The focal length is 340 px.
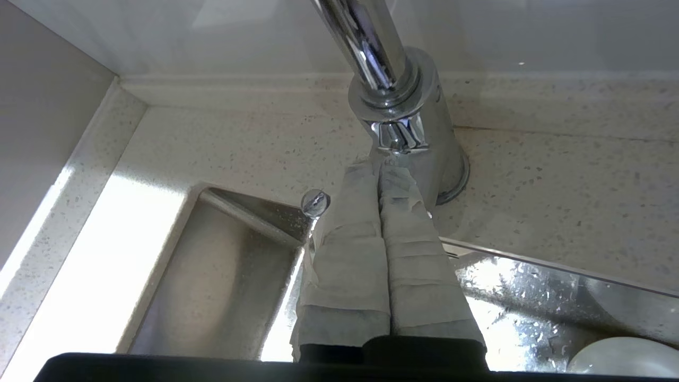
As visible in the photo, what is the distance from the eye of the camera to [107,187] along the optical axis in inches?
15.91

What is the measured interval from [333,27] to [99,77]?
385mm

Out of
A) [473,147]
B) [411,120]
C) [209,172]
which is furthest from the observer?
[209,172]

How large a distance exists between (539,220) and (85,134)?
465mm

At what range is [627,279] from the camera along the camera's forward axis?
178 millimetres

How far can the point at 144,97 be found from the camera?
409 millimetres

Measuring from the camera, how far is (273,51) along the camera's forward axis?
0.864 feet

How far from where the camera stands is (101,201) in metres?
0.40

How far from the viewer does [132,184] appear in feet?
1.27

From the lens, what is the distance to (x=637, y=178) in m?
0.19

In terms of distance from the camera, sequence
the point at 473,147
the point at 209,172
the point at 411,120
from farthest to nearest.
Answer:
the point at 209,172 → the point at 473,147 → the point at 411,120

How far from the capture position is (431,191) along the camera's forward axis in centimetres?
18.9

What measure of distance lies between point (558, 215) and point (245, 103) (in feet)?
0.92

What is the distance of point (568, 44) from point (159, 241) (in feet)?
1.20

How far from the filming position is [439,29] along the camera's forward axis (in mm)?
194

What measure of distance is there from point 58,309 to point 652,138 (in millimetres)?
538

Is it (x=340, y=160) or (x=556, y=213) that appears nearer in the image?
(x=556, y=213)

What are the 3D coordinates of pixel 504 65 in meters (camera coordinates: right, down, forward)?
(0.097, -0.076, 0.202)

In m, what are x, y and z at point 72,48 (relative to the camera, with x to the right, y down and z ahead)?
(-0.285, -0.154, 0.362)

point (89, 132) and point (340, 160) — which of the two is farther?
point (89, 132)

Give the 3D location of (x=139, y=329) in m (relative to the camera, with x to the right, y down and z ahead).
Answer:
(-0.200, 0.135, 0.338)

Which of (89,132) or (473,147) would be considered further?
(89,132)

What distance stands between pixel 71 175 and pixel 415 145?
40.6 cm
